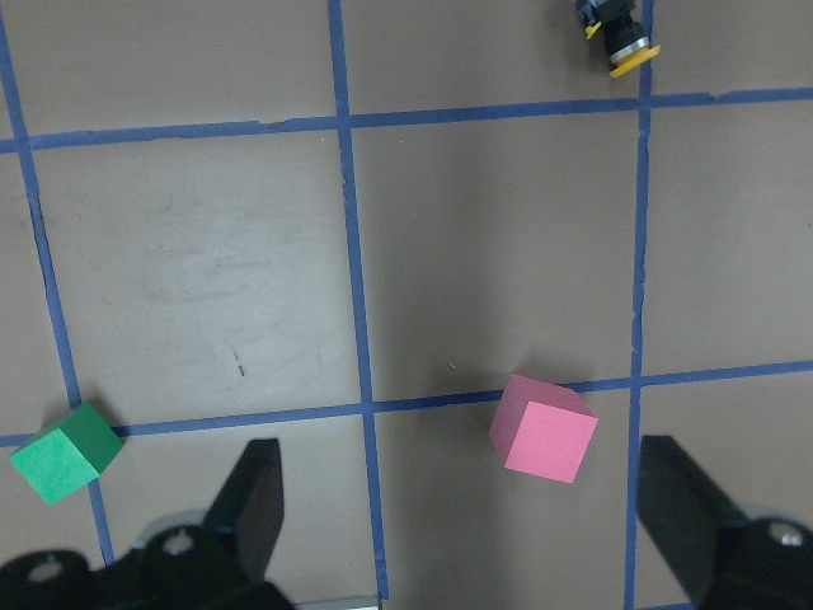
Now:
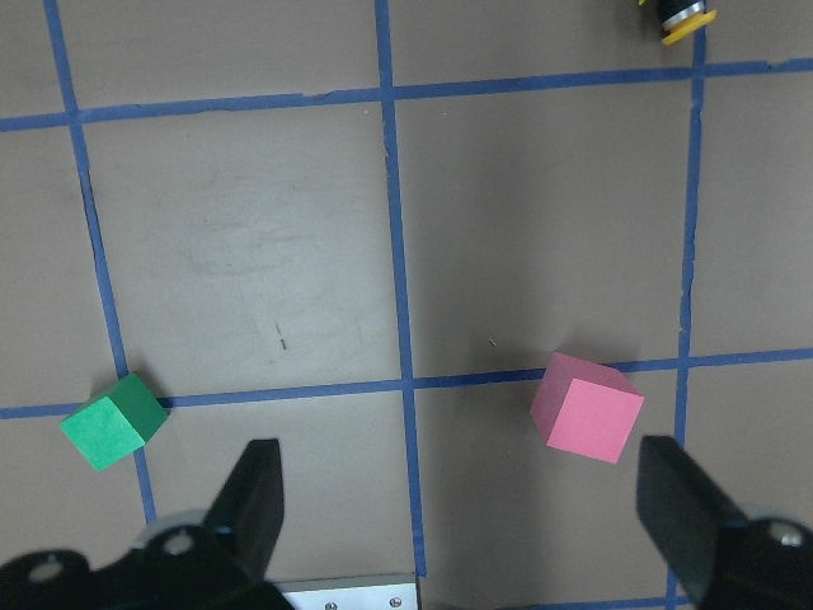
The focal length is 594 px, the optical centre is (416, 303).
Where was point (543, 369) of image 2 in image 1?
[500, 390]
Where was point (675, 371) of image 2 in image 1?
[628, 390]
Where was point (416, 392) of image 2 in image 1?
[376, 415]
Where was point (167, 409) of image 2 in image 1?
[122, 439]
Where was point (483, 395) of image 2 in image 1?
[443, 418]
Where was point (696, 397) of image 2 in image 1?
[649, 415]
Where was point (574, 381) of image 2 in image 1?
[531, 403]
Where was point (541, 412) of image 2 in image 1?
[500, 434]
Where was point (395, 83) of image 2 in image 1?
[352, 111]
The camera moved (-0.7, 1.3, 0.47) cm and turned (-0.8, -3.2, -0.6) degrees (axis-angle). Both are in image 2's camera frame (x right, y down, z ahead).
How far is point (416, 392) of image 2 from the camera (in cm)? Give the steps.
Match in image 1: (376, 415)
Lens distortion: small
Without the rotation = (376, 415) rotated by (0.8, 3.2, 0.6) degrees = (408, 406)
Parallax in y = 406 - 392 = 14 px
Pixels from centre = 406 - 303 = 103 px
Depth = (focal length * move down - pixels from centre * move ahead) / parallax = (594 * 1.3 - 103 * 0.47) / 14 = (772.2 - 48.41) / 14 = 723.79 / 14 = 51.7 cm
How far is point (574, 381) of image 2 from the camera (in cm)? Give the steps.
Match in image 1: (531, 403)
Lens distortion: small
Without the rotation = (531, 403) rotated by (0.8, 3.2, 0.6) degrees = (564, 397)
Parallax in y = 397 - 381 = 16 px
Pixels from centre = 397 - 303 = 94 px
Depth = (focal length * move down - pixels from centre * move ahead) / parallax = (594 * 1.3 - 94 * 0.47) / 16 = (772.2 - 44.18) / 16 = 728.02 / 16 = 45.5 cm
